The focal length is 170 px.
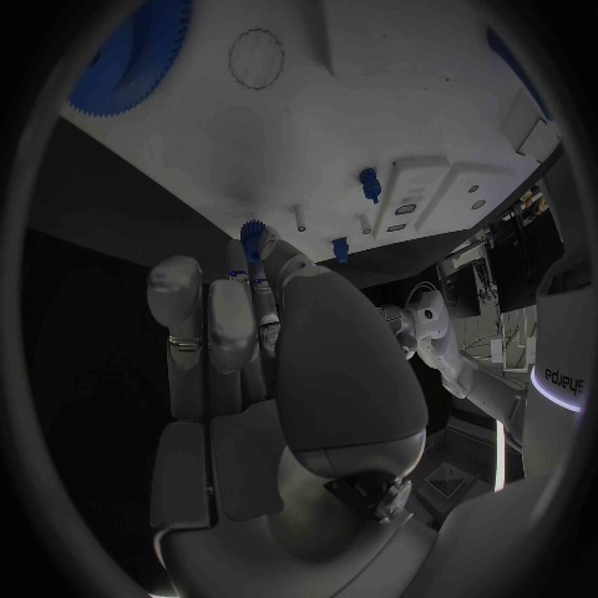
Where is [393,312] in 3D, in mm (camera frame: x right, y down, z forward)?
(191, 23, 292)

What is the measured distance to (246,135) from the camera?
0.246 ft

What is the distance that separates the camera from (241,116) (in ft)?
0.212

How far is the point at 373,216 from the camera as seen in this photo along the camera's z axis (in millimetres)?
170

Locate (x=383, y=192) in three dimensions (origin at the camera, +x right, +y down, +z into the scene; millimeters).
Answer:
(84, -79, 133)

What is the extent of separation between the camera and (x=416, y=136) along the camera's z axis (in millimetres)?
77

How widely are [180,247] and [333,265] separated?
258 mm

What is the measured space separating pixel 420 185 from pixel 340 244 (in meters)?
0.112

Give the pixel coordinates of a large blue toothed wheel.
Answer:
(130, 64)

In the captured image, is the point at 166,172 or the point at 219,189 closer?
the point at 166,172

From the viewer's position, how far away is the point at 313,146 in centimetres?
8.9

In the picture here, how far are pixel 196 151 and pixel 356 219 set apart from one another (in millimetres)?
165

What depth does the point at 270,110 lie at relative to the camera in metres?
0.065

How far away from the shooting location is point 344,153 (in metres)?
0.096

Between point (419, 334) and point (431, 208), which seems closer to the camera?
point (431, 208)

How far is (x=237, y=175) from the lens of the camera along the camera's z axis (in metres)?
0.099

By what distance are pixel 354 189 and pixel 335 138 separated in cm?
5.3

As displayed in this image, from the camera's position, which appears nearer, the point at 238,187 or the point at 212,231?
the point at 238,187
